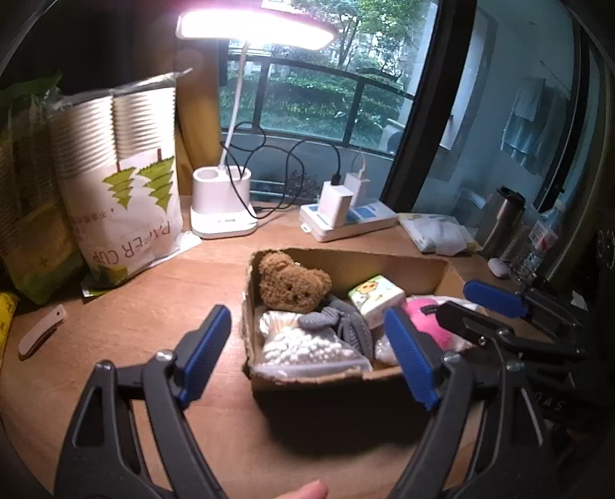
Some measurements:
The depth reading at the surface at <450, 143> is 181 cm.
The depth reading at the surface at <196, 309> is 23 cm.
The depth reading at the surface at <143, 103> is 15 cm.
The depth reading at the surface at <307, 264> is 25 cm.
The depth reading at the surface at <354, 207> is 43 cm.
